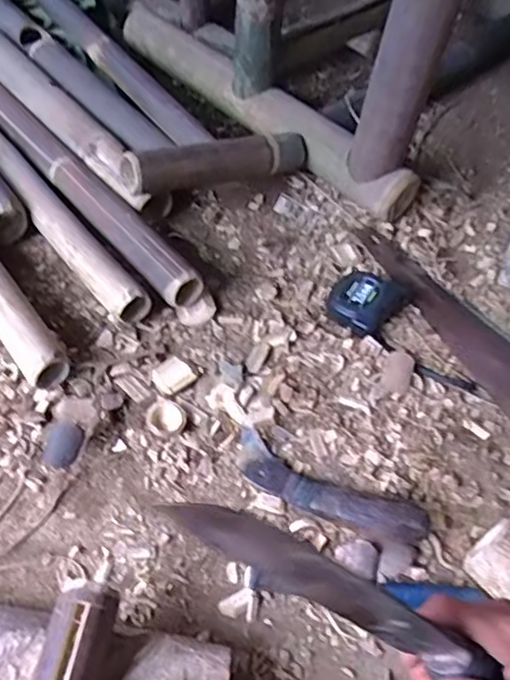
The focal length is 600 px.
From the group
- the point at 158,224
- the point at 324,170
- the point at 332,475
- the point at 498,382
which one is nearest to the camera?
the point at 332,475

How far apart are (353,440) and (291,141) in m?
0.481

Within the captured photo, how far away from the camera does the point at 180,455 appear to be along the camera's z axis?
666mm

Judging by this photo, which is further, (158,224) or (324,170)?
(324,170)

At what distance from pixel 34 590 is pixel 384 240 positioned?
25.63 inches

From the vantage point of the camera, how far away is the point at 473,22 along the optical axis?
1.305 meters

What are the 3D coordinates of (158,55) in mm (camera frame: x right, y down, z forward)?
(-171, -498, 1053)

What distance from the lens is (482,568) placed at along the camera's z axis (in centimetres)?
58.0

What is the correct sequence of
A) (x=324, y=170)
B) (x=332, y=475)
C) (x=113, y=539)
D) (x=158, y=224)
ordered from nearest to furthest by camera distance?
(x=113, y=539) → (x=332, y=475) → (x=158, y=224) → (x=324, y=170)

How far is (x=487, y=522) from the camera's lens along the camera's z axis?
649 millimetres

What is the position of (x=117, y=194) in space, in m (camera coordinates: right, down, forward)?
(-0.198, -0.208, 0.844)

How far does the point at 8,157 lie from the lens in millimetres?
879

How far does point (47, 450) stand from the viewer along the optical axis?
2.106 feet

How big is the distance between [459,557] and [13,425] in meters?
0.503

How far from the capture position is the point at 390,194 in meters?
0.869

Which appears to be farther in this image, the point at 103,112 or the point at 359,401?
the point at 103,112

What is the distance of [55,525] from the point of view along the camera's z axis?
604mm

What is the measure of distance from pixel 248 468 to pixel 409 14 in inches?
20.88

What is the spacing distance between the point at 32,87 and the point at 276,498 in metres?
0.774

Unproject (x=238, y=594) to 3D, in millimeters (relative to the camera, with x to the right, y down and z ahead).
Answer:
(-17, 251, 579)

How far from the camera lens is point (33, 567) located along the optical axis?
57.7 cm

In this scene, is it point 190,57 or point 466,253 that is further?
point 190,57

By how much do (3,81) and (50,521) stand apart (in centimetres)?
76.9
